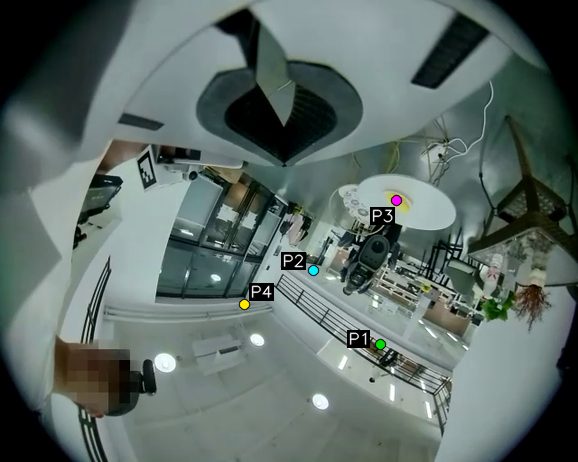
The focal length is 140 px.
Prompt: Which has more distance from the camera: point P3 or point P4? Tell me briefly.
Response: That would be point P4.

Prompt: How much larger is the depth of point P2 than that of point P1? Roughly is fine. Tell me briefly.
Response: My estimate is 9 feet.

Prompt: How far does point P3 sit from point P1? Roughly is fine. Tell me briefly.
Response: About 19 feet, straight-line.

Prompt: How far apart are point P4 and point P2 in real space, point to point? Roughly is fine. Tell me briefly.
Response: Best guess: 11 feet.

